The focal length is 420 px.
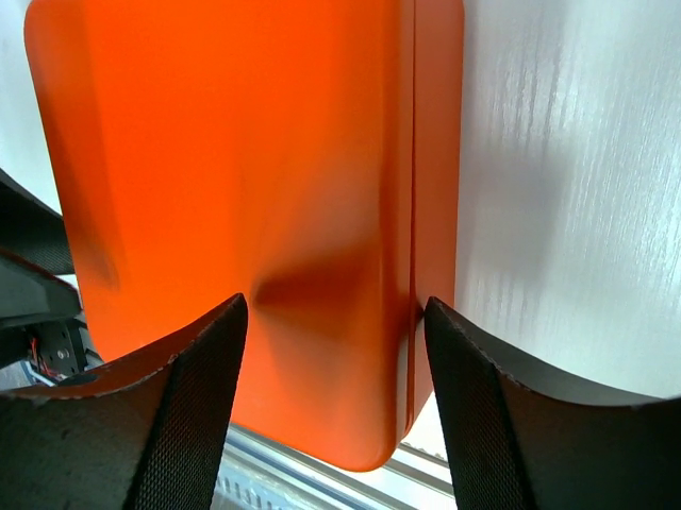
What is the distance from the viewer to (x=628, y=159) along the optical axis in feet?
0.461

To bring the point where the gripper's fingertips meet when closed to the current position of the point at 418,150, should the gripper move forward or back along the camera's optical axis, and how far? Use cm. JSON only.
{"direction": "back", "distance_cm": 2.6}

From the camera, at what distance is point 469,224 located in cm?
17.5

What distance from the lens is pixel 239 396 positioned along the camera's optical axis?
6.77 inches

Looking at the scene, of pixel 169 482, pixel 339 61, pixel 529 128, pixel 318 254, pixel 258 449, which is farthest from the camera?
pixel 258 449

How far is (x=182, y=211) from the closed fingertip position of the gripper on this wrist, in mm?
69

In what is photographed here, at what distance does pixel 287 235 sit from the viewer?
13.5 centimetres

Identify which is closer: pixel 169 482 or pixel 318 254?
pixel 169 482

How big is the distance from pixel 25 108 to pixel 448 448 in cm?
38.4

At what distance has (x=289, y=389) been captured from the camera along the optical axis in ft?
0.511

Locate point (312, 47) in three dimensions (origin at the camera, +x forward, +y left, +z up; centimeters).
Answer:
(11.3, 0.8, 5.7)

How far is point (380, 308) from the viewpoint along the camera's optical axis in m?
0.125

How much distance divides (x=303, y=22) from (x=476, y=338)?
0.311 ft

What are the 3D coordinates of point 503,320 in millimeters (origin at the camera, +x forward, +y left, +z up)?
(180, -70, -29)

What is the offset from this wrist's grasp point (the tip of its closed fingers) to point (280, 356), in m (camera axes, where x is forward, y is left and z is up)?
(0.004, 0.020, -0.020)

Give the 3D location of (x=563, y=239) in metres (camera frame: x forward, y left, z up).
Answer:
(0.158, -0.085, 0.006)

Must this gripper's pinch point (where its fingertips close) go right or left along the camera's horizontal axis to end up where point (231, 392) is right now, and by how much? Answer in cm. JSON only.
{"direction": "left", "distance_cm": 3.1}

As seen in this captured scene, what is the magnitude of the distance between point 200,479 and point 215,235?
0.273ft

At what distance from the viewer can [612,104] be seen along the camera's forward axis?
0.454 feet

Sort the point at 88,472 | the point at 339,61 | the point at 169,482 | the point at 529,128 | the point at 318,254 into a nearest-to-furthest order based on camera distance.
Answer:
the point at 88,472, the point at 169,482, the point at 339,61, the point at 318,254, the point at 529,128

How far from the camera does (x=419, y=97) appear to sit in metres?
0.118

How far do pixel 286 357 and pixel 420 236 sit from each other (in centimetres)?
6.5

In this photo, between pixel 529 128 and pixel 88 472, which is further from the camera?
pixel 529 128

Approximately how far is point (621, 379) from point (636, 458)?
0.466 feet

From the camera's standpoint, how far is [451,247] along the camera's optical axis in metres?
0.166

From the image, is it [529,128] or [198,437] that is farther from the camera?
[529,128]

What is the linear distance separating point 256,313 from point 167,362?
69mm
